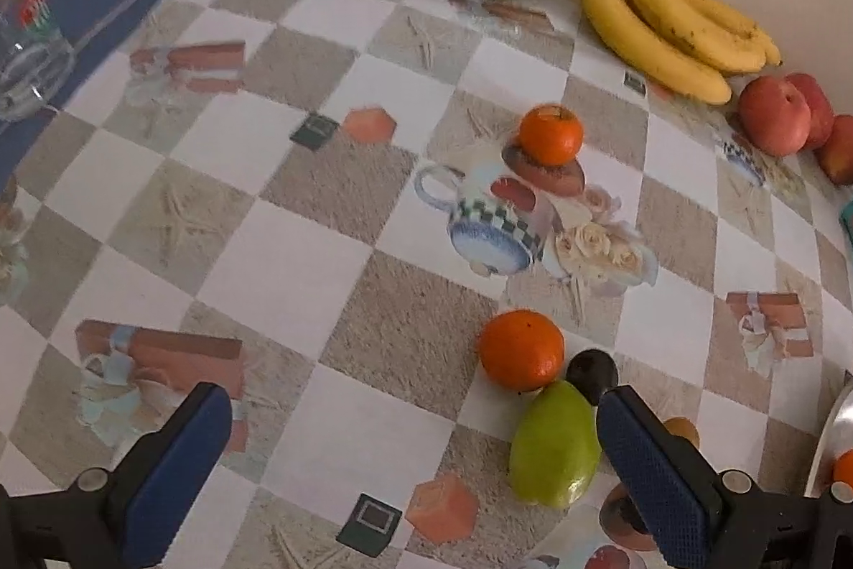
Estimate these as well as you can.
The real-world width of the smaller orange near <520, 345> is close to 4 centimeters.
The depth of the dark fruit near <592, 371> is 18 centimeters.
